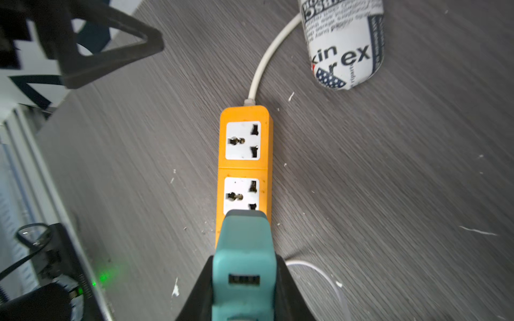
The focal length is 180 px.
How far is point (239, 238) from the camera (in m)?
0.083
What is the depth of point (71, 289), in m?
0.238
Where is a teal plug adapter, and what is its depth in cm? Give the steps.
Position in the image: (241, 244)
Endpoints: (212, 265), (277, 266)
Apparent size = sqrt((277 - 212)**2 + (266 - 265)**2) = 65 px
Physical size ~ 2.6 cm
Depth = focal length * physical size / apparent size = 180 * 2.6 / 65 = 7.2 cm
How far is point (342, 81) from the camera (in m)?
0.156
